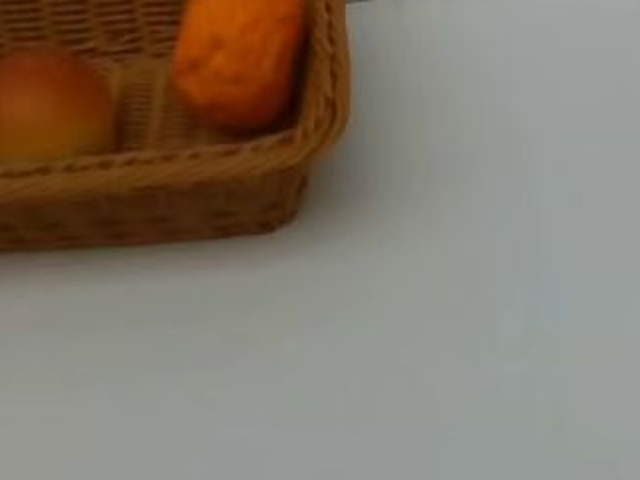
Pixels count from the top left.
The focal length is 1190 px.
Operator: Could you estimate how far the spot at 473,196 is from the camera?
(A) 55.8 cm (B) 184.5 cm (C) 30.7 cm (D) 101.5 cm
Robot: A
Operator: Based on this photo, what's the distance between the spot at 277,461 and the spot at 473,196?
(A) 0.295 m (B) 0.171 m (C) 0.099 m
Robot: B
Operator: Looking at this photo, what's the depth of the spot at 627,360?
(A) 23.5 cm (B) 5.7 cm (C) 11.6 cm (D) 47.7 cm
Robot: D
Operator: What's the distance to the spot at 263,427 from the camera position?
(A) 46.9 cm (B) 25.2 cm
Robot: A
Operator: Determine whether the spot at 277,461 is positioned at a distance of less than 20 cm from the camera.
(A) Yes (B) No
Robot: B
